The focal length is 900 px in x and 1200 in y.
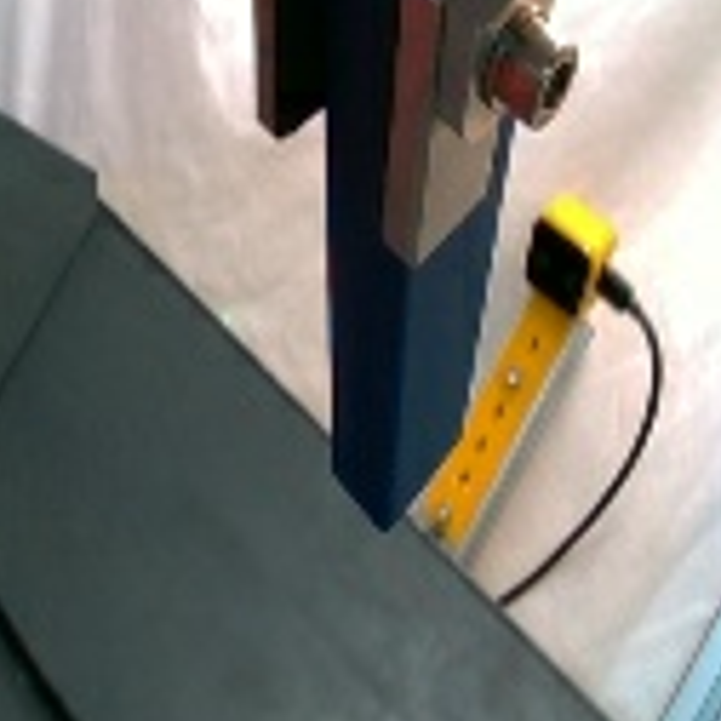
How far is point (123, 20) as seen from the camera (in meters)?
0.797

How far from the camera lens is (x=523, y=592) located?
0.604 meters

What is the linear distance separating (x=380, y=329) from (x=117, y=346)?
17.99 inches

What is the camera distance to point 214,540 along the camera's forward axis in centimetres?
51.5

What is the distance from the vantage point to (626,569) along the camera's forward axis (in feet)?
1.905

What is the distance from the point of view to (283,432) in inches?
22.14

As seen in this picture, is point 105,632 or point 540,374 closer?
point 105,632

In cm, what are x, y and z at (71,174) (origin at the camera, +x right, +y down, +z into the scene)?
(-21.2, -10.2, 64.4)

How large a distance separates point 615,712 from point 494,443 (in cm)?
14.4

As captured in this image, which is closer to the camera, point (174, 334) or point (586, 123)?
point (174, 334)

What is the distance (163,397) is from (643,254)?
32.5cm

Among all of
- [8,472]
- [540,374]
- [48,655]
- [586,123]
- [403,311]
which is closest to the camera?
[403,311]

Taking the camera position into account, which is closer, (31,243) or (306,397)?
(31,243)

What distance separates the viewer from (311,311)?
67.7 cm

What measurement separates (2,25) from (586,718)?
28.23 inches

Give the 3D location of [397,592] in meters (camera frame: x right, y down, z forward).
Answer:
(0.020, 0.097, 0.509)

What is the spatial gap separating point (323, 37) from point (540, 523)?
20.13 inches

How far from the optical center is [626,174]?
2.037 feet

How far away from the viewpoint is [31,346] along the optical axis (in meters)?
0.581

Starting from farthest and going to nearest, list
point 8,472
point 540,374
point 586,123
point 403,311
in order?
point 586,123, point 540,374, point 8,472, point 403,311

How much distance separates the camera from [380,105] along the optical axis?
129 millimetres

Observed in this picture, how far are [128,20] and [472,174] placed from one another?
73.5 cm

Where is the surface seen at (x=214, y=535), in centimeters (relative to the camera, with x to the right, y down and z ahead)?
(-8.5, 7.5, 51.6)
